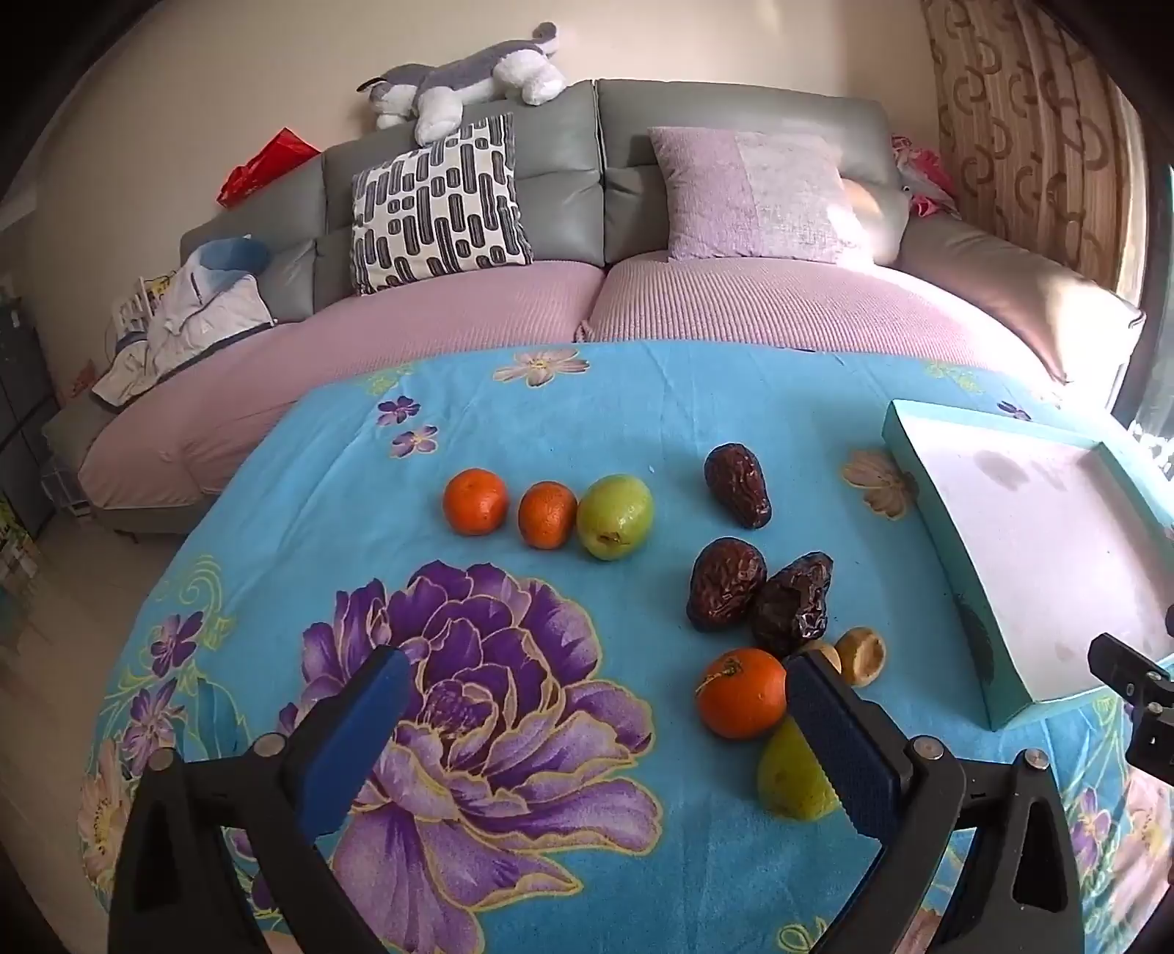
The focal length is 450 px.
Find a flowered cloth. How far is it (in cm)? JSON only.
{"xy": [552, 796], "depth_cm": 14.6}
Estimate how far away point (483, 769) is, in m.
0.154
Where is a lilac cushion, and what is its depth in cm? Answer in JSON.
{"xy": [743, 194], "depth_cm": 63.8}
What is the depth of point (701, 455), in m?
0.291
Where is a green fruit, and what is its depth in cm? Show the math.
Location: (613, 521)
Edges: (579, 538), (650, 492)
Size in the image = √((650 − 579)² + (538 − 492)²) = 85 px
True size ≈ 4.5 cm
Distance = focal length × true size / size in the image = 450 × 4.5 / 85 = 23.8 cm
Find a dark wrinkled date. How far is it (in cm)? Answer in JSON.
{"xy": [731, 568], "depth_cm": 18.9}
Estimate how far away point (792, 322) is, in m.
0.466
